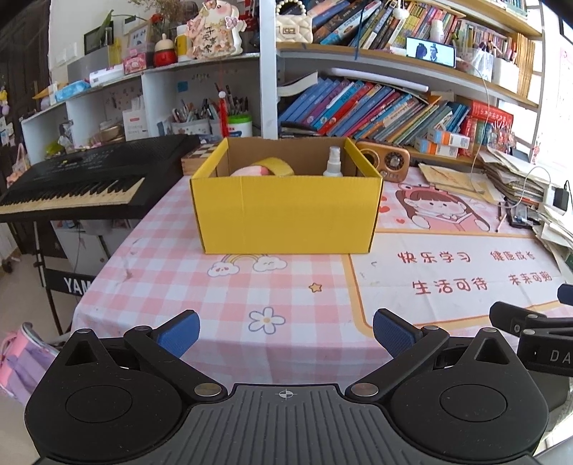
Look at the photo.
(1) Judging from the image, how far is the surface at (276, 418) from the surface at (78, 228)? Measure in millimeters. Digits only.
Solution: 1352
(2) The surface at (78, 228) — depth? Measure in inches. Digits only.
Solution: 38.4
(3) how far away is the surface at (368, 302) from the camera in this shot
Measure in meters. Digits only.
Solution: 0.307
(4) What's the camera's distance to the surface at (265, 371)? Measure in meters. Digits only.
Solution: 0.277
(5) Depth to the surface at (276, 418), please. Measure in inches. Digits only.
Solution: 2.0
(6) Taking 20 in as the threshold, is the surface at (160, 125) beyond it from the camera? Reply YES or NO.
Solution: YES
